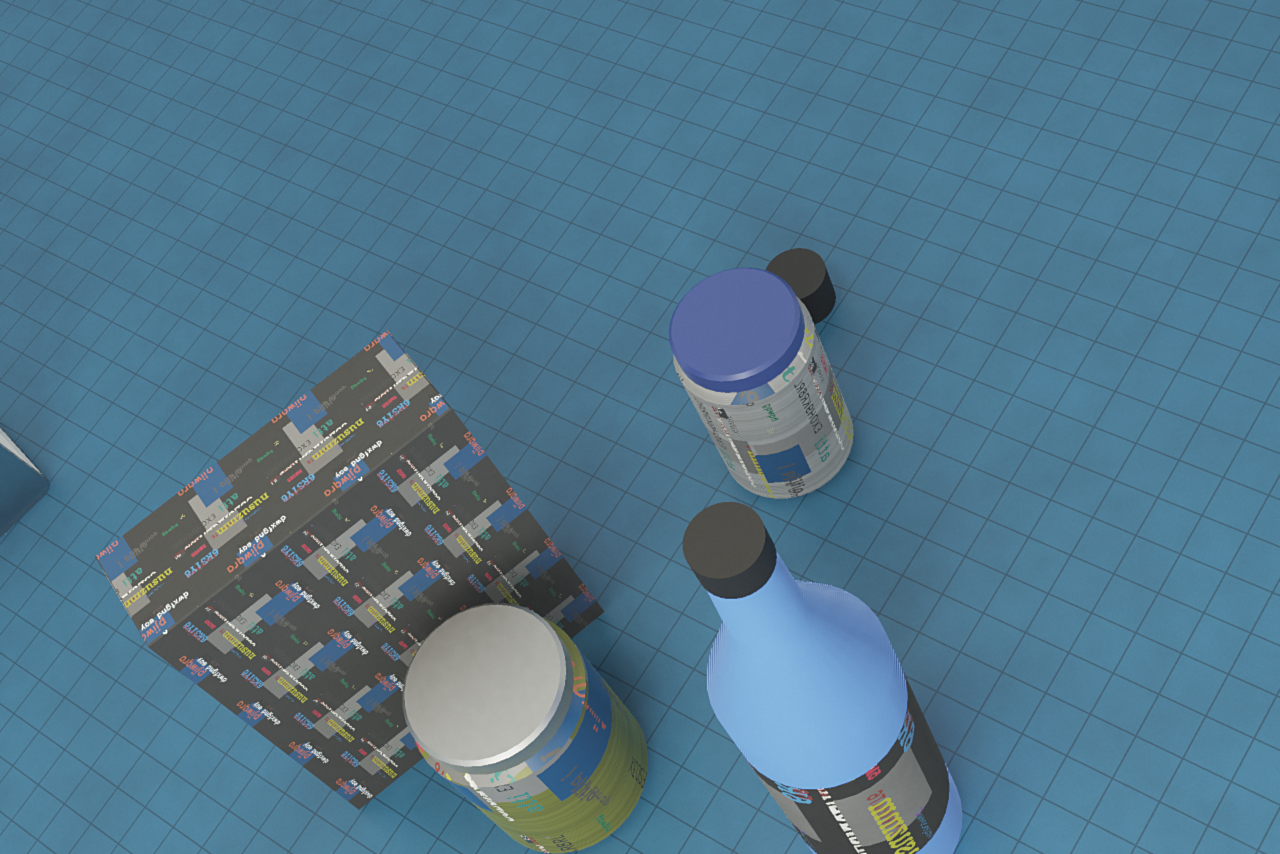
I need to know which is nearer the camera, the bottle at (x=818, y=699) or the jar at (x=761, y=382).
The bottle.
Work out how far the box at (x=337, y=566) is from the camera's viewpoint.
82.6 cm.
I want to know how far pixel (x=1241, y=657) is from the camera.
86.4 cm.
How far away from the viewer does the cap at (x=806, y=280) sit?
101.8 cm.
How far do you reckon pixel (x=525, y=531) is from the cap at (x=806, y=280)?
23.7 cm.
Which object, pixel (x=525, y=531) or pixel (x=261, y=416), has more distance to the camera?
Pixel (x=261, y=416).
